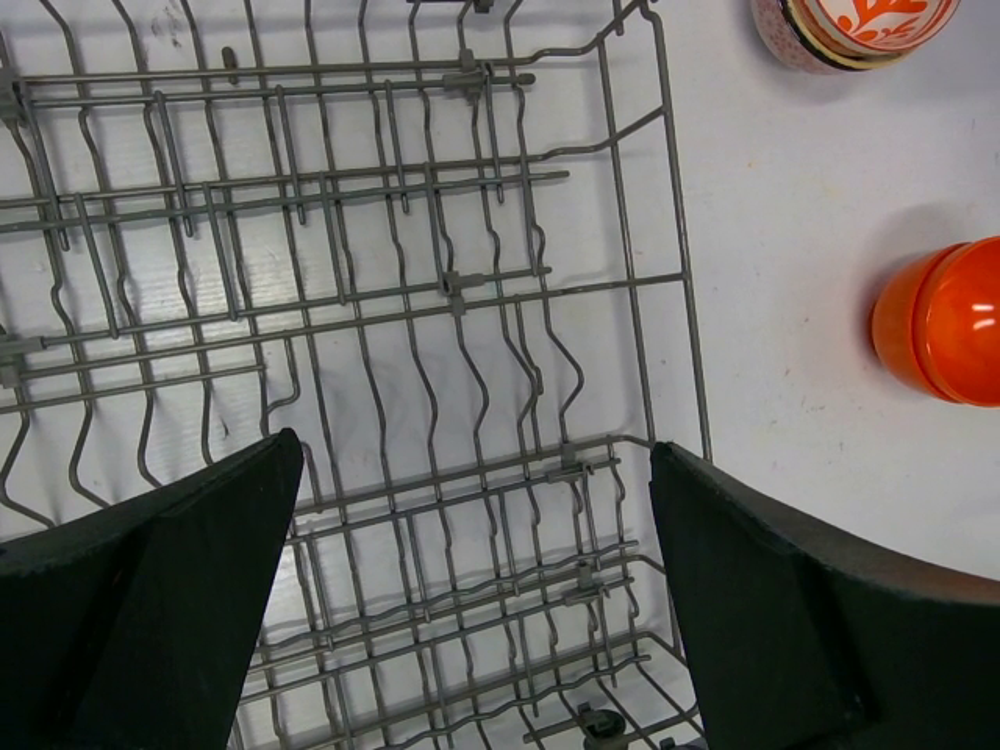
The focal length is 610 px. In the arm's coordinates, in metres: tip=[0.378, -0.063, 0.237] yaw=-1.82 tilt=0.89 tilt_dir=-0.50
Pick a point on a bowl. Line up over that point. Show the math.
Bowl: pixel (872, 27)
Going straight down, the gripper lands at: (380, 398)
Offset right in the image ≈ 0.276 m
Offset up in the image ≈ 0.222 m
Image right, in the arm's axes = (cos(yaw), sin(yaw)) = (cos(-1.82), sin(-1.82)) = (-0.247, -0.969)
Image up, in the arm's axes = (-sin(yaw), cos(yaw)) = (0.969, -0.247)
Move = offset right × image right + offset up × image up = 0.276 × (-0.247, -0.969) + 0.222 × (0.969, -0.247) = (0.147, -0.322) m
New position = tip + move = (0.378, -0.063) + (0.147, -0.322) = (0.525, -0.385) m
Length of the move = √(0.147² + (-0.322)²) = 0.354 m
Already lined up (within 0.02 m)? 0.354 ≥ 0.02, so no
